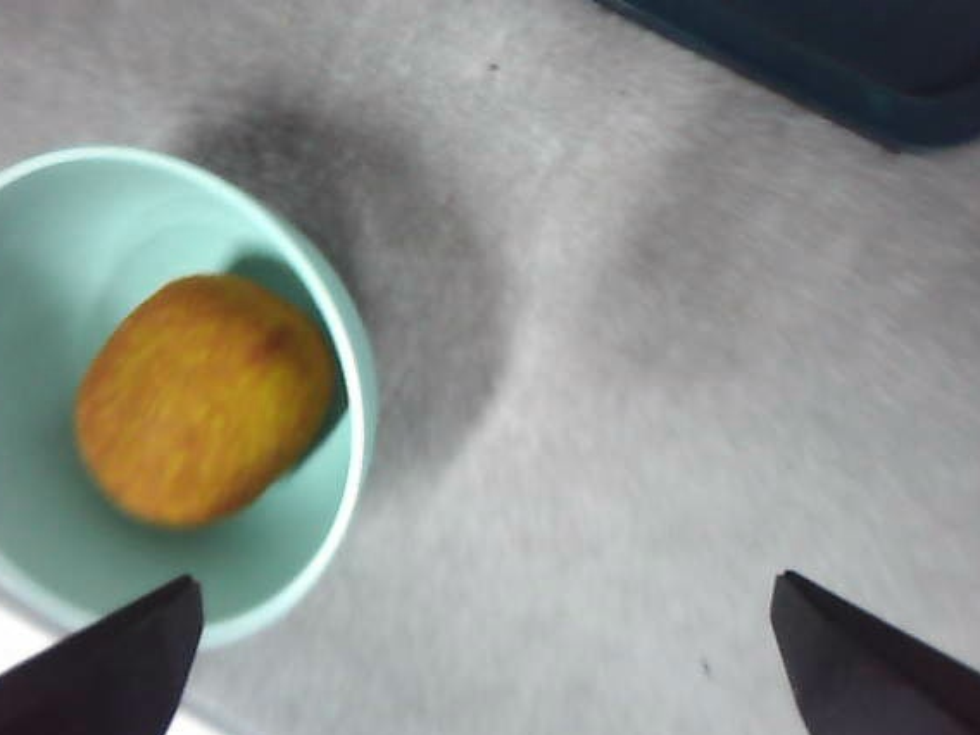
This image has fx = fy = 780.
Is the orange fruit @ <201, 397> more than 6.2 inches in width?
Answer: no
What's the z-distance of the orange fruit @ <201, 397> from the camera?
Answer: around 7.6 inches
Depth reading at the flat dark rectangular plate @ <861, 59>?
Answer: around 7.5 inches
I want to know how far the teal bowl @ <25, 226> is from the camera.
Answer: around 7.6 inches
